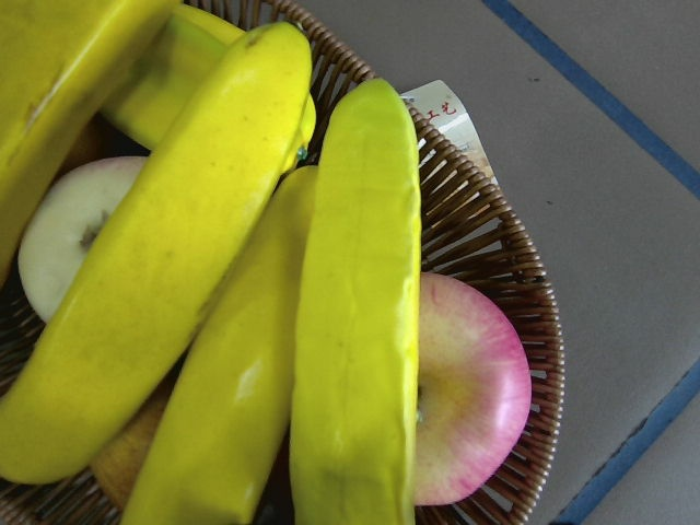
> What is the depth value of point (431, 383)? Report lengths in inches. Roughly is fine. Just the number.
6
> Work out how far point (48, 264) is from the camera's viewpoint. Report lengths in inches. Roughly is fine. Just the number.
7
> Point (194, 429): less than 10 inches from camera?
Yes.
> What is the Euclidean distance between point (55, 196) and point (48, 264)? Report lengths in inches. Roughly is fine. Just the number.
1
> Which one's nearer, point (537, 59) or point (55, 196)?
point (55, 196)
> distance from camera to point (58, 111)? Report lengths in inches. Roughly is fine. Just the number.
6
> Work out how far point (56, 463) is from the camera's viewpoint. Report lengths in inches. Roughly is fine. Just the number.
6
